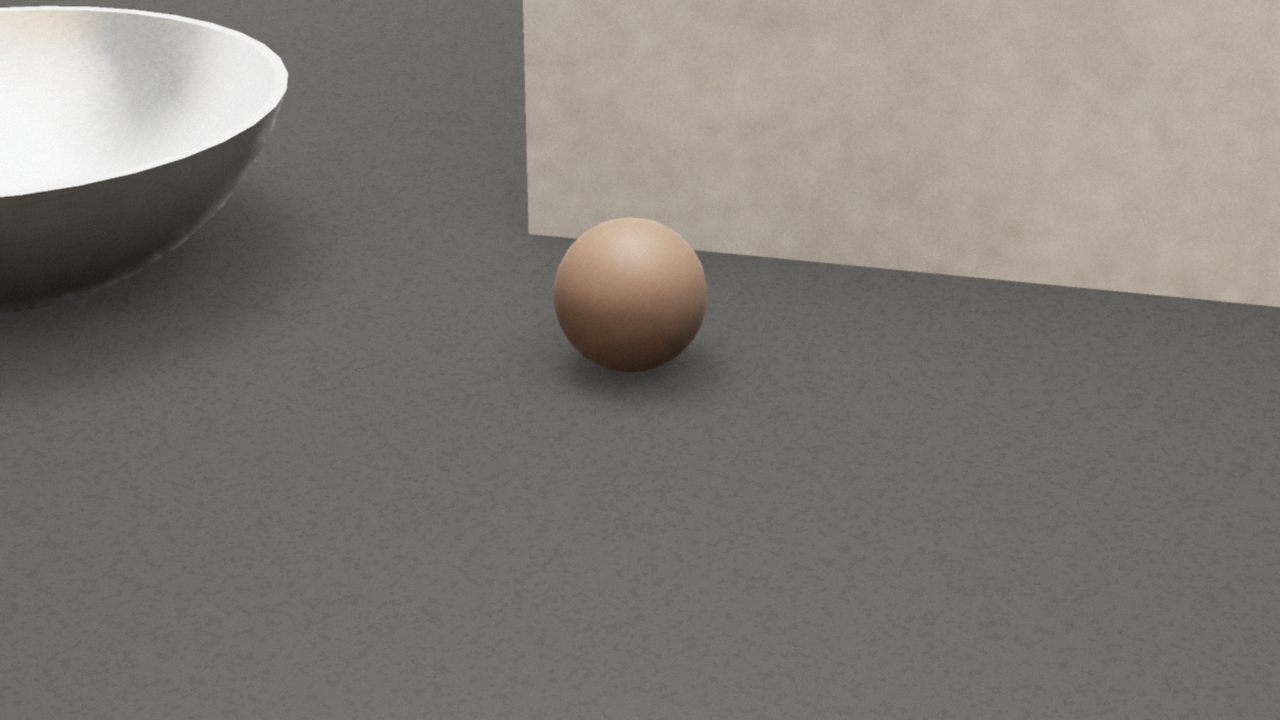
Measure the straight-line distance from pixel (122, 130) to the ball at (630, 294). Answer in millimetres. Just the number. 200
The ball at (630, 294) is how far from the camera? Answer in millimetres. Just the number. 510
Tell me the distance between the camera and pixel (122, 130). Answer in millimetres. Just the number. 637
Which lies at the greater depth: pixel (896, 703) or pixel (924, 235)? pixel (924, 235)
Depth estimate for pixel (1117, 113), please. Answer in millimetres. Just the number. 557
Tell me how far into the scene pixel (544, 330) sits, measured from the camera. Answer in millimetres. Just the number. 555
